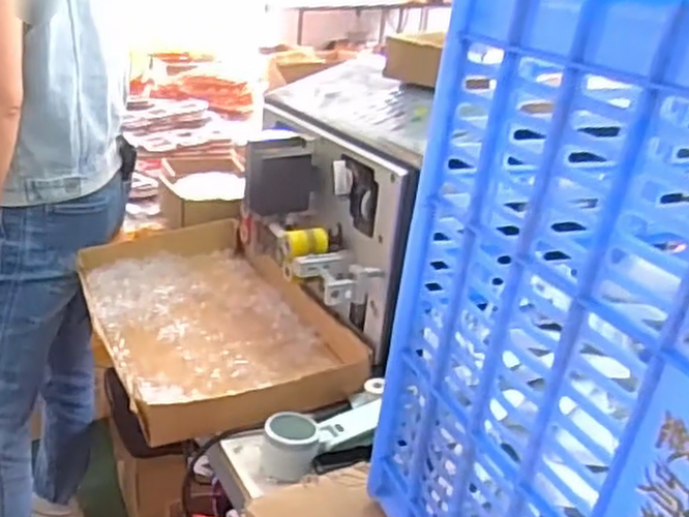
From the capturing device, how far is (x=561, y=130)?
19.02 inches

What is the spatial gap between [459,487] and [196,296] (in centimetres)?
64.5

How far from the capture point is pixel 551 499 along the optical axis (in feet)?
1.58

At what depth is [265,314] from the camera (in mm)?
1069

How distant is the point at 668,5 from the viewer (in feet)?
1.35

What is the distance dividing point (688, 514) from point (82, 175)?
39.57 inches

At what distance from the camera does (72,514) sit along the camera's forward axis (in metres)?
1.47

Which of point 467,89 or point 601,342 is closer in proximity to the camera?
point 601,342

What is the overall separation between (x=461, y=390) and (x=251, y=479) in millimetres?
288

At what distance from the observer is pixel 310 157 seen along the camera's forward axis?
0.99m

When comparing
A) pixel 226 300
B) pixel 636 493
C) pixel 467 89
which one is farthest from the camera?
pixel 226 300

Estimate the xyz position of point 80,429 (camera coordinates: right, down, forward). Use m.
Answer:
(-0.536, 0.344, 1.448)

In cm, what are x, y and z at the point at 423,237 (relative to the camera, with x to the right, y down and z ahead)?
(5.7, -1.3, 62.3)

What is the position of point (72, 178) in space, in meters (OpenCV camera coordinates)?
(-0.423, -0.126, 1.158)

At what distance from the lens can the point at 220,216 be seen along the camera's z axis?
1312mm

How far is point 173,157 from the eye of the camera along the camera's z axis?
174.0 centimetres

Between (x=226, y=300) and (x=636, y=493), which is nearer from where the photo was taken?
(x=636, y=493)

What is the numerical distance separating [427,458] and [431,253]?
166 millimetres

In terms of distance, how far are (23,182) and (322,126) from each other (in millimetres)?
460

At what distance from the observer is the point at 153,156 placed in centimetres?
168.7

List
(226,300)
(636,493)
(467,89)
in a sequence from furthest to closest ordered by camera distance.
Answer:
(226,300)
(467,89)
(636,493)

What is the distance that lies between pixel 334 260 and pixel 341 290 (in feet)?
0.25
